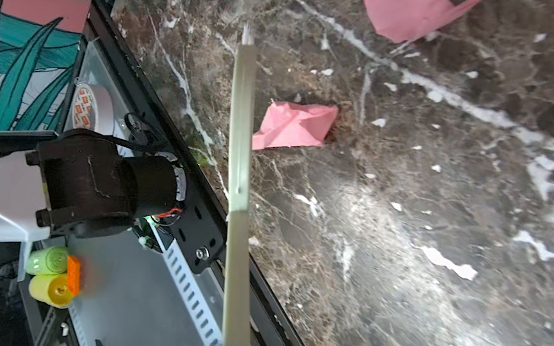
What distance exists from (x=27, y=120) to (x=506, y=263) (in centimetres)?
70.0

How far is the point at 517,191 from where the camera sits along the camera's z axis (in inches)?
8.09

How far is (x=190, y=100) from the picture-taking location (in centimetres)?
36.6

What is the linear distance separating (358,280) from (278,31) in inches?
7.80

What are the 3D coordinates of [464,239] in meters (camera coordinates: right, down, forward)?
(0.111, 0.038, 0.221)

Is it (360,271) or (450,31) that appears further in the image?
(360,271)

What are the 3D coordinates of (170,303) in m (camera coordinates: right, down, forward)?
(-0.135, 0.153, 0.407)

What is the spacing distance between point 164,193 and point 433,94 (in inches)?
9.96

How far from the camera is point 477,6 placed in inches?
8.31

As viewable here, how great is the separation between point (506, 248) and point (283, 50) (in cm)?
20.0

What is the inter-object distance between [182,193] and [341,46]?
0.210 meters

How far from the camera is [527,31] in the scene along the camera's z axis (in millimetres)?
199

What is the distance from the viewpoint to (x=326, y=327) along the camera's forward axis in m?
0.282

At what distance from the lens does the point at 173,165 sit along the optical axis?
36.3 centimetres

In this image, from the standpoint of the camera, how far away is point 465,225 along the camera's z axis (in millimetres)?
221

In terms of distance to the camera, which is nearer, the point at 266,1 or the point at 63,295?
the point at 266,1

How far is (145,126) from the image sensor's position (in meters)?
0.392

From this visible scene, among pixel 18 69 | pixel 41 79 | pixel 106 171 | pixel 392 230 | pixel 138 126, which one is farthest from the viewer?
pixel 41 79

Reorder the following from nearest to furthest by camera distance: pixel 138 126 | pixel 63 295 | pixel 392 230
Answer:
pixel 392 230 < pixel 138 126 < pixel 63 295

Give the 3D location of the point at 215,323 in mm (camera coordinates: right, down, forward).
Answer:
(-69, 153, 358)

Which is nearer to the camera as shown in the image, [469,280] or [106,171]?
[469,280]

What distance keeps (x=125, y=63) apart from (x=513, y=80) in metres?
0.423

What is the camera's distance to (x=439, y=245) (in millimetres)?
230
